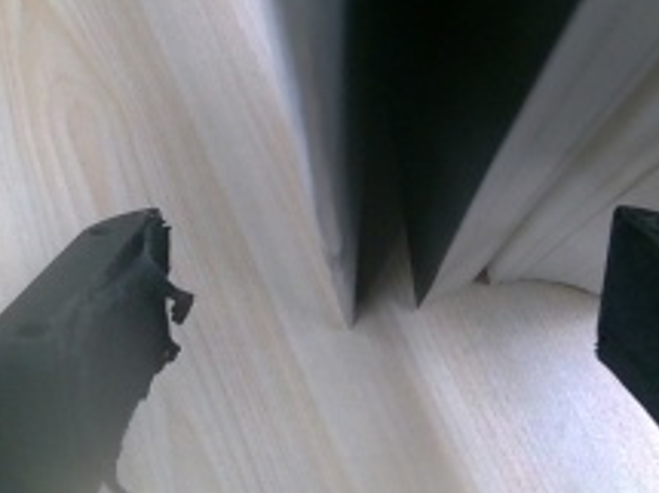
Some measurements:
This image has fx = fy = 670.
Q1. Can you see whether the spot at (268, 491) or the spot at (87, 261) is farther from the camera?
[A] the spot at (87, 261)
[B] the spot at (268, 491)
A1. [B] the spot at (268, 491)

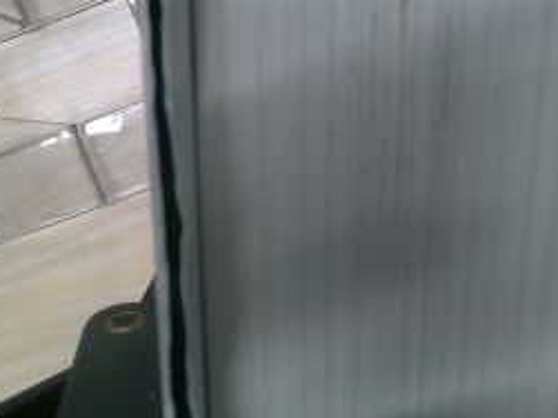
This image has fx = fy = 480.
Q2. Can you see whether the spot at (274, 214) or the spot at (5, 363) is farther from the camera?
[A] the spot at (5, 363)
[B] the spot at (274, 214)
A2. [A] the spot at (5, 363)

